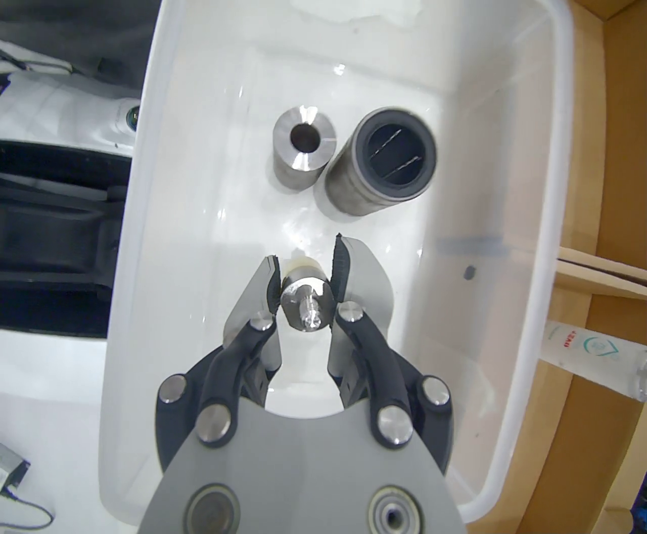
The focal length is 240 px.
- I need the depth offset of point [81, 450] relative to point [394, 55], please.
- Point [81, 450] is 0.241 m farther back.
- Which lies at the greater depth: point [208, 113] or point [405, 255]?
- That would be point [405, 255].
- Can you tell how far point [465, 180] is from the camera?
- About 0.173 m.
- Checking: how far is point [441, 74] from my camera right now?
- It's about 0.185 m away.
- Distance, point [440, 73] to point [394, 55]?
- It's about 0.042 m.
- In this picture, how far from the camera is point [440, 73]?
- Looks like 0.183 m.
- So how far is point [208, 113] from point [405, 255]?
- The distance is about 0.188 m.
